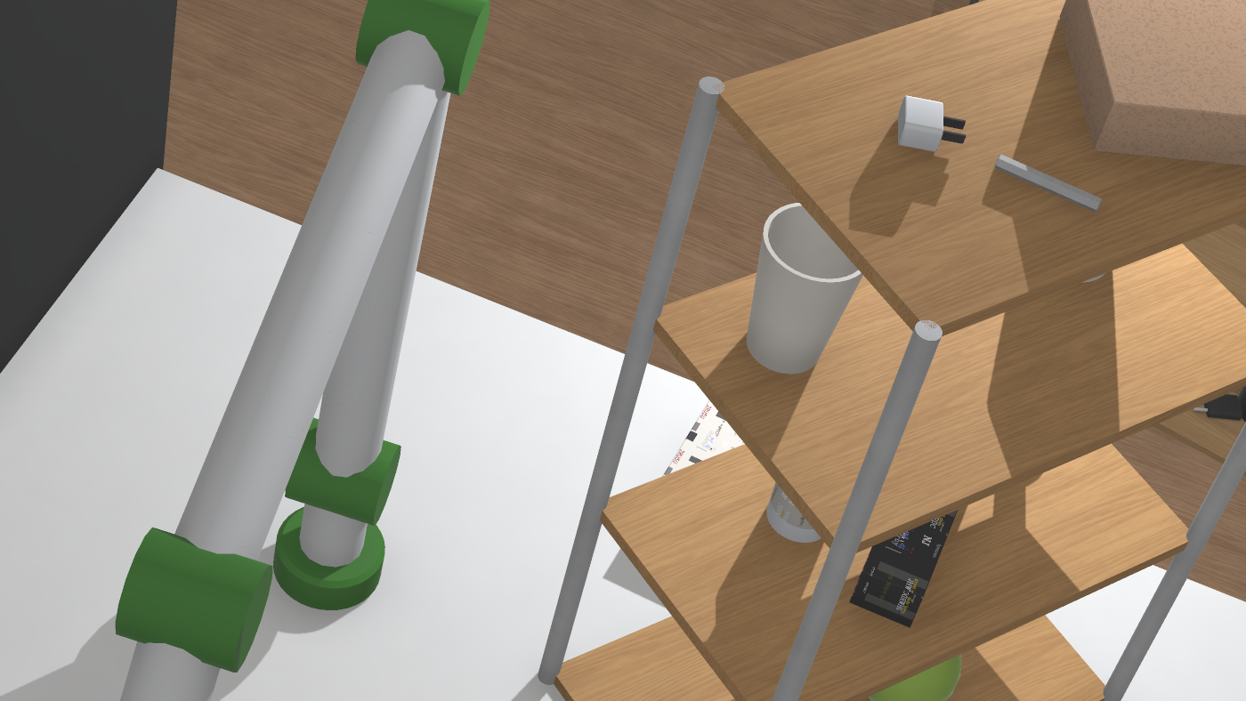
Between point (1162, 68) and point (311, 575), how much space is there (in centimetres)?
75.5

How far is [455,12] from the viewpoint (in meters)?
1.67

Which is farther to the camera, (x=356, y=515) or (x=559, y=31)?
(x=559, y=31)

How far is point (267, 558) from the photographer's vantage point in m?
2.07

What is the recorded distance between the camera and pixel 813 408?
1719mm

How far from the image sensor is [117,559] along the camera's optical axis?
6.694 ft

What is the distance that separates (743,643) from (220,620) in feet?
1.58

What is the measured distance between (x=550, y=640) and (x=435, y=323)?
0.37 m

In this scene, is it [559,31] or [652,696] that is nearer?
[652,696]

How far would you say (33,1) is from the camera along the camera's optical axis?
6.255 ft

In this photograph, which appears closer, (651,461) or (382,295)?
(382,295)

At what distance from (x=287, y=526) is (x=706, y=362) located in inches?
18.02

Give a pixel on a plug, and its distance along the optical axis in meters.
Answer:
[926,124], 1.595 meters

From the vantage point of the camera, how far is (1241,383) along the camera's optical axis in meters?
1.81

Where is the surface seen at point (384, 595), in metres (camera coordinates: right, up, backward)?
(-0.181, -0.186, -2.063)

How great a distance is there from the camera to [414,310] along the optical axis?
2.27 m

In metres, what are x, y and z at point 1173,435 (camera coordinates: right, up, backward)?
(0.690, -0.107, -3.413)

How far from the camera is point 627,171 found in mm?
3562
